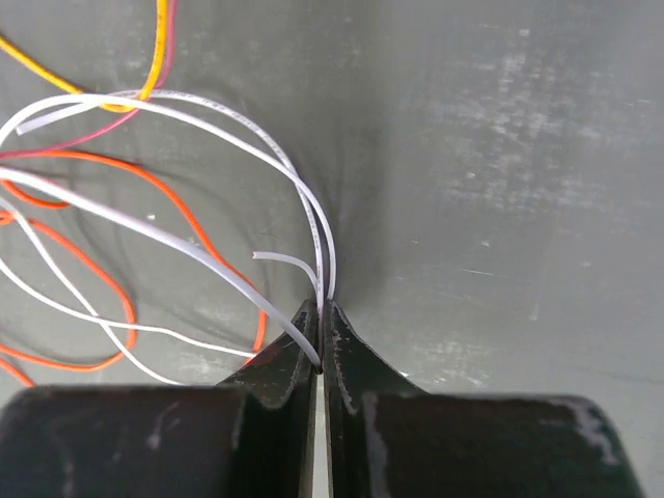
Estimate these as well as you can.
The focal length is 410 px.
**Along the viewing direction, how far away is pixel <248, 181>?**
13.2 centimetres.

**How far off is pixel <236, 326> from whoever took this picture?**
16.1 centimetres.

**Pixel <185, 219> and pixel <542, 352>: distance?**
13.7 centimetres.

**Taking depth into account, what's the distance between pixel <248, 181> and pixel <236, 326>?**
6.1 centimetres.

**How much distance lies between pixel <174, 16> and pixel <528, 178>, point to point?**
11.1 centimetres.

